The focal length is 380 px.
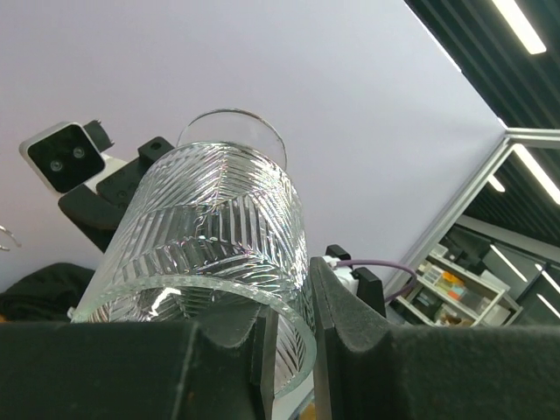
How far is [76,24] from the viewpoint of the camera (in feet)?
2.194

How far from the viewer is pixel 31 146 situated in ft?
0.892

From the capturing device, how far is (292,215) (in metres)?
0.131

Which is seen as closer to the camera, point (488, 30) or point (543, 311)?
point (488, 30)

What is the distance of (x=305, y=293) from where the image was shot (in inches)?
4.16

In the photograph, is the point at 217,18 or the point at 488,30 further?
the point at 488,30

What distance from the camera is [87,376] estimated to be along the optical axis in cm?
3.2

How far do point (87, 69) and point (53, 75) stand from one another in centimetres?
5.6

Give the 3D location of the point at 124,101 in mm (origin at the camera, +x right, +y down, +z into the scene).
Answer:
(-288, -202, 712)

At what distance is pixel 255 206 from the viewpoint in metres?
0.118

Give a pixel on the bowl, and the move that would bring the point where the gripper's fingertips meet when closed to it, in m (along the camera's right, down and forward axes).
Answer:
[206, 228], offset (-0.026, -0.015, -0.044)

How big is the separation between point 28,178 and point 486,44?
2.633 meters

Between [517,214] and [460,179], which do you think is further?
[517,214]

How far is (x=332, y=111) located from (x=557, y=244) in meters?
4.518

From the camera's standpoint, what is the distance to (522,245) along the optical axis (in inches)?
170.40

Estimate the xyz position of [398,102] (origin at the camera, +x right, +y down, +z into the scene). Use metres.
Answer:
(0.264, -0.238, 0.830)

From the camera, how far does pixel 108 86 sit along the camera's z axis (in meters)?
0.702

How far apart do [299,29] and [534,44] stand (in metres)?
2.007
